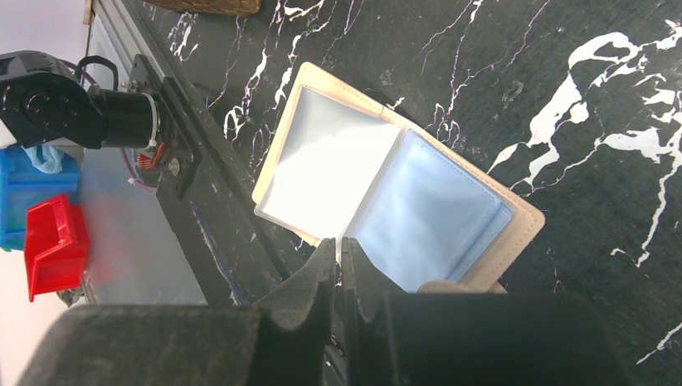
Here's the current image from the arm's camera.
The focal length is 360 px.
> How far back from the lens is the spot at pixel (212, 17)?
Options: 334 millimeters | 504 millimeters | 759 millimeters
334 millimeters
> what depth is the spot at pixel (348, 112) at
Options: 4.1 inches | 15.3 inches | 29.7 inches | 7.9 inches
7.9 inches
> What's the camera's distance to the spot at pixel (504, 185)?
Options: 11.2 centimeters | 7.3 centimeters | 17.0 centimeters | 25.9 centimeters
17.0 centimeters
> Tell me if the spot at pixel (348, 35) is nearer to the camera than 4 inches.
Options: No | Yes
No
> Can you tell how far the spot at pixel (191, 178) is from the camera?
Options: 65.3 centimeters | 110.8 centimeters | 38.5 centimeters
38.5 centimeters
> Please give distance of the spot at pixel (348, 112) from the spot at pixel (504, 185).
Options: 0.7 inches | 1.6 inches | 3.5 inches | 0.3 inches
3.5 inches
